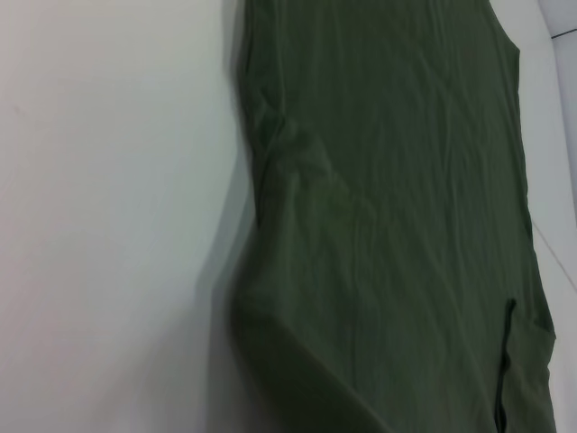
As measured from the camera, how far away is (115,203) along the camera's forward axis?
0.591 feet

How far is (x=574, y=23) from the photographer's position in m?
1.12

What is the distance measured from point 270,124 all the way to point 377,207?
111 millimetres

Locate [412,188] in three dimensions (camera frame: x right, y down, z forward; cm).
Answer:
(9.1, -2.2, 38.6)

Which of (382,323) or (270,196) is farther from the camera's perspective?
(382,323)

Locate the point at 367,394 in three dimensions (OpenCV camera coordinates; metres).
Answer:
(0.044, 0.090, 0.283)

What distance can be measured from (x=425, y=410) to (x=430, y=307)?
0.07 m

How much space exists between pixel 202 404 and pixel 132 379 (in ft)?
0.10

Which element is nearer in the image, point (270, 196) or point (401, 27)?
point (270, 196)

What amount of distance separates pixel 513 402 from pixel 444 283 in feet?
0.50

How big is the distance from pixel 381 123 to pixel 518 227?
32.0 centimetres

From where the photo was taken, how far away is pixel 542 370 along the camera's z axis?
54.1 centimetres

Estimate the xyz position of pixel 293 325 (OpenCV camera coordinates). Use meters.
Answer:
(0.005, 0.045, 0.235)

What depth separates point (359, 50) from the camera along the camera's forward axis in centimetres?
35.6

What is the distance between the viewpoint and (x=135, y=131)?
19.3 centimetres

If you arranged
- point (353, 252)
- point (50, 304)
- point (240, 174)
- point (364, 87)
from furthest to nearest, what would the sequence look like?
point (364, 87) → point (353, 252) → point (240, 174) → point (50, 304)

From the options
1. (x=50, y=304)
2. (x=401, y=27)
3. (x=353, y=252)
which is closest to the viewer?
(x=50, y=304)

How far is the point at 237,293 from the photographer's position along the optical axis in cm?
21.9

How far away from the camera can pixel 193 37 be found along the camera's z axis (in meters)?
0.23

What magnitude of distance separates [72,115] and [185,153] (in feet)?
0.16

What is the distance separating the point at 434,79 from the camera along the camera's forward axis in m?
0.47

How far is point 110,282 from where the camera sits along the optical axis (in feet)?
0.57

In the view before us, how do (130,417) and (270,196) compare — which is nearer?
(130,417)
